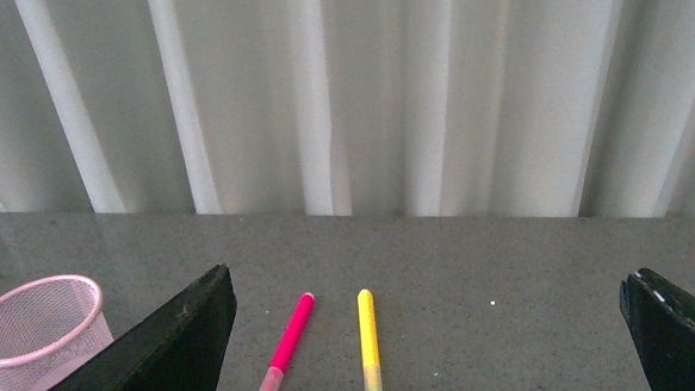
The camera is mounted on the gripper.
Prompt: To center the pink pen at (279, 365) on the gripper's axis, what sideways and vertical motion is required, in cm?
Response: 10.0 centimeters left and 28.8 centimeters down

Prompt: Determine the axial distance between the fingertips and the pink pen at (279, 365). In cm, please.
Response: 20.4 centimeters

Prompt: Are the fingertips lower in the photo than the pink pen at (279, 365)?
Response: no

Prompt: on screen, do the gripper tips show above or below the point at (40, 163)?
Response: below

